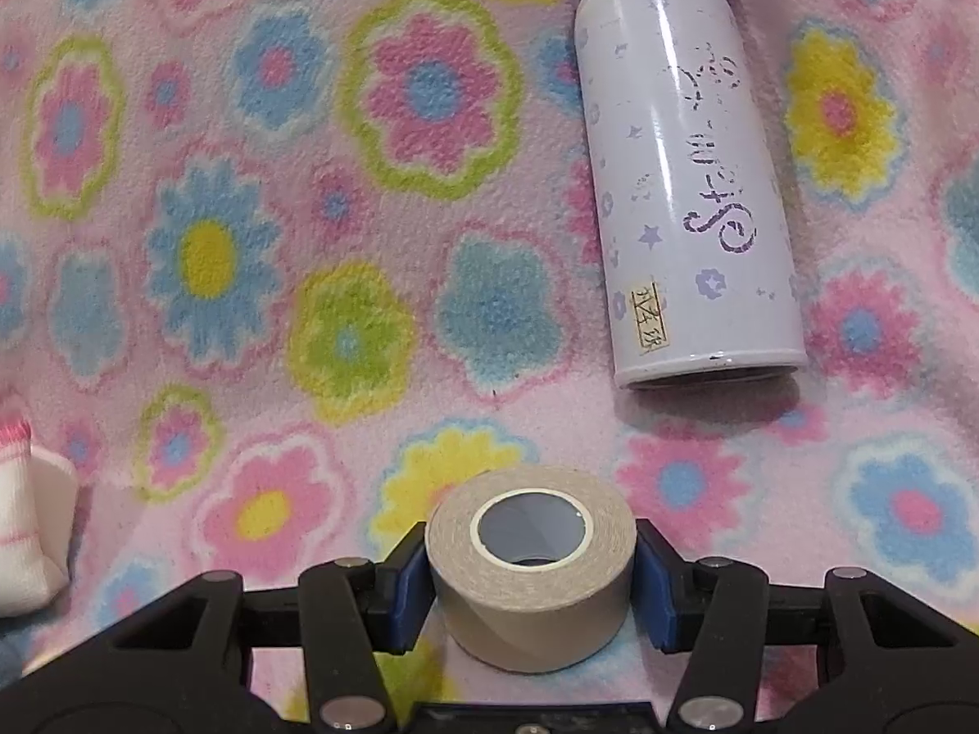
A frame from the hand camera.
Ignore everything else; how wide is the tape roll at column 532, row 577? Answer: Around 3.9 cm
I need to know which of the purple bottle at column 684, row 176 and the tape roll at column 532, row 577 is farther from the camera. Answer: The purple bottle
